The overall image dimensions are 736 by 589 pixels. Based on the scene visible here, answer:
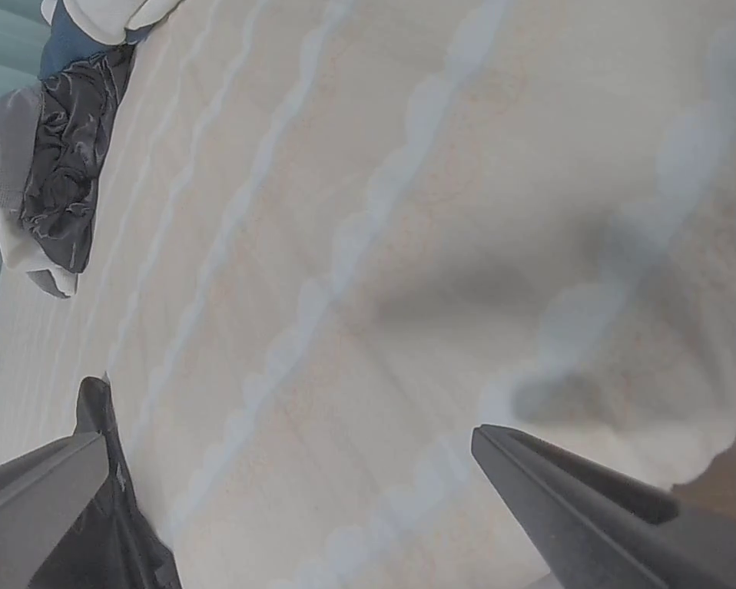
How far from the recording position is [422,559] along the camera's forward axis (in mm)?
132

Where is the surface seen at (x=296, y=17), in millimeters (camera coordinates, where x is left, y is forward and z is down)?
(33, 180, -147)

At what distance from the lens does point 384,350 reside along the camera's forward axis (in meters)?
0.144

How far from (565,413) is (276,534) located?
0.135 meters

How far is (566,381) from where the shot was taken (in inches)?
4.30

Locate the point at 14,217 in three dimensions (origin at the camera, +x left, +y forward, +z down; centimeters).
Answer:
(38.2, 32.2, -7.5)

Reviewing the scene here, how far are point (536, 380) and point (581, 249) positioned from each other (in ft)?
0.124

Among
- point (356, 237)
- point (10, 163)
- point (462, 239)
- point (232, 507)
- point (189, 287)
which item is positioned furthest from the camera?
point (10, 163)

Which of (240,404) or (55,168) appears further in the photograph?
(55,168)

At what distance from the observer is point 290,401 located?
0.554 feet

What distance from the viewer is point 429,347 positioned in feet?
0.438

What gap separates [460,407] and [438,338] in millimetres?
23

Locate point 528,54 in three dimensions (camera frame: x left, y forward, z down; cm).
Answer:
(-5.4, 11.2, -7.3)

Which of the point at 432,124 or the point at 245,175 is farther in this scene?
the point at 245,175

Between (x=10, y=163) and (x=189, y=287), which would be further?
(x=10, y=163)

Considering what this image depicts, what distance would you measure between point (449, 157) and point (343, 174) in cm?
4.6

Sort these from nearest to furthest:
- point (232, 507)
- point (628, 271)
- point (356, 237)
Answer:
point (628, 271) → point (356, 237) → point (232, 507)

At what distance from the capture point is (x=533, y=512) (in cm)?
7.7

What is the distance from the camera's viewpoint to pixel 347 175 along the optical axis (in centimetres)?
15.5

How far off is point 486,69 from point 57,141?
17.69 inches

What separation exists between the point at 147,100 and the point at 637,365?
15.41 inches

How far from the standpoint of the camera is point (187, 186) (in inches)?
9.28

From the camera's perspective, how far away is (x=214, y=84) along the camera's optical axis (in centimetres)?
22.6
